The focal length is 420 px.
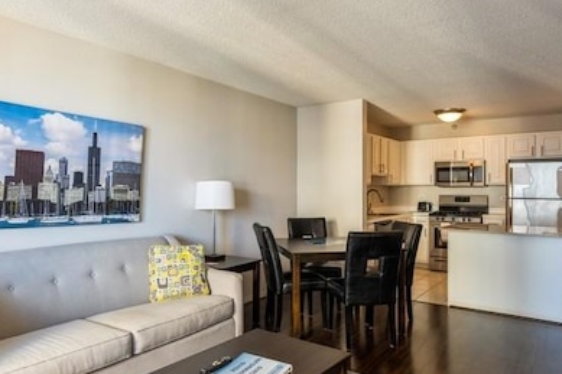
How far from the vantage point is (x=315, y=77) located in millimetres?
4102

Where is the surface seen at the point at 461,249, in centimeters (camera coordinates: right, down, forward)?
(193, 66, 451)

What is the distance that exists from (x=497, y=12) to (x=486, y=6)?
139mm

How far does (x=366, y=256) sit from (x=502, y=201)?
13.9 ft

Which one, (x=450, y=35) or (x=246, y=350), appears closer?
(x=246, y=350)

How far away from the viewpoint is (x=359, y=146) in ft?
16.7

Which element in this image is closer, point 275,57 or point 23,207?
point 23,207

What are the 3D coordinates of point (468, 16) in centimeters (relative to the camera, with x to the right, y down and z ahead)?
(119, -108, 268)

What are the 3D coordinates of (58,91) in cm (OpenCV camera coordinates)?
(-159, -68, 302)

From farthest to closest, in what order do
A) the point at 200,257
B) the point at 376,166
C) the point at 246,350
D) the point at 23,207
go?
the point at 376,166 → the point at 200,257 → the point at 23,207 → the point at 246,350

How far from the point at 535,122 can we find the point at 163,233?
5530 millimetres

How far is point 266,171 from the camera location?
5.03 meters

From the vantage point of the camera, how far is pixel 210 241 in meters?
4.25

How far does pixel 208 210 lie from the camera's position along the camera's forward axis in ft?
13.4

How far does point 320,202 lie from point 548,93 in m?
2.86

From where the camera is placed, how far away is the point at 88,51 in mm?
3209

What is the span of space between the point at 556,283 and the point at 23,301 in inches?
172

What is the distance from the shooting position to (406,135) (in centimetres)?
728

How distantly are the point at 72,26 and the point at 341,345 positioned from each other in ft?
10.1

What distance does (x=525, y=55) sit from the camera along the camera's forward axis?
11.3ft

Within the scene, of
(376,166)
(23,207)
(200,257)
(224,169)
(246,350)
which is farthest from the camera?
(376,166)

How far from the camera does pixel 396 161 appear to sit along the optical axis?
6753 millimetres

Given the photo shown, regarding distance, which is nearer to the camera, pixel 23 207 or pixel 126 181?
pixel 23 207
